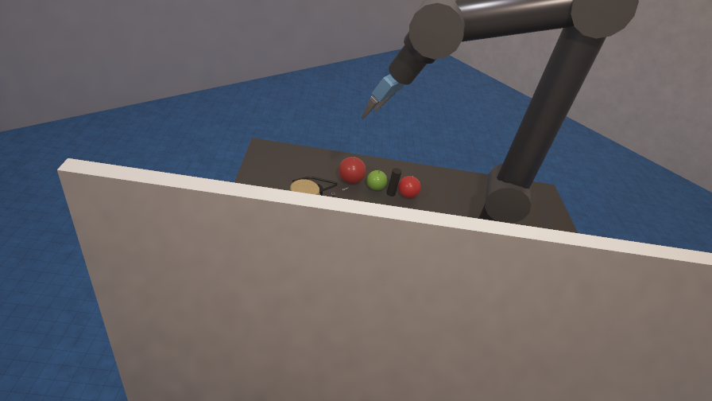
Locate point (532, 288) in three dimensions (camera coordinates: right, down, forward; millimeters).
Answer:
(202, 100, 526)

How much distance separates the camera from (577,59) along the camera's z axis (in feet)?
2.926

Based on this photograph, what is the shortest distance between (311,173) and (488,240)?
934mm

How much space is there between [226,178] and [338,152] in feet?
4.749

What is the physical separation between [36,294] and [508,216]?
1.941 m

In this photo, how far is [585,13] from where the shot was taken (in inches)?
32.61

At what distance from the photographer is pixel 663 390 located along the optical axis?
2.146ft

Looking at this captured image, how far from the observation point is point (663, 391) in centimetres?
65.7

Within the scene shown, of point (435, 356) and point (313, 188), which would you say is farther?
point (313, 188)

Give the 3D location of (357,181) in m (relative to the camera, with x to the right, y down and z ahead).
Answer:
(0.003, -0.056, 1.330)

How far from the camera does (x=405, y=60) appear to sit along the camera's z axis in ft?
3.202

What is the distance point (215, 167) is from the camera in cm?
279.9

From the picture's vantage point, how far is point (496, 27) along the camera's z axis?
88.2 cm

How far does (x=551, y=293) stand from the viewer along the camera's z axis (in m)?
0.531

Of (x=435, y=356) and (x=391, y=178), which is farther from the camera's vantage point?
(x=391, y=178)

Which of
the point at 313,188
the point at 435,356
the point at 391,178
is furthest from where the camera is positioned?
the point at 391,178

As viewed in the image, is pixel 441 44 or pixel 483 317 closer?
pixel 483 317

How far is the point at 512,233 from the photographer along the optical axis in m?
0.480

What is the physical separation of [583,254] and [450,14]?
21.77 inches

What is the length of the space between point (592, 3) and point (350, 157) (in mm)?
711

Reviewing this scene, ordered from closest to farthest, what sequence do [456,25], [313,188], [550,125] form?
[456,25] → [550,125] → [313,188]

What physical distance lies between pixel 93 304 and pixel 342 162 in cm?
136.2

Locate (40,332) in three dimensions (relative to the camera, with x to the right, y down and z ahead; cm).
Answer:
(-124.7, 52.0, 182.6)
